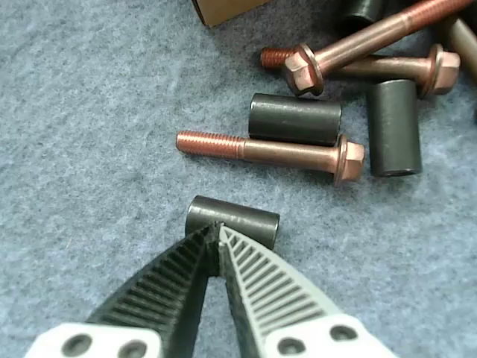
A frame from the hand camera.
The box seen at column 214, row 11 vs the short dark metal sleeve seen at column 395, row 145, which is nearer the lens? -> The short dark metal sleeve.
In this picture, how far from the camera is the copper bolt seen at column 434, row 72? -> Roughly 12.3 centimeters.
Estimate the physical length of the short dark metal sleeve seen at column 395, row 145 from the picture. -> Roughly 3.5 centimeters.
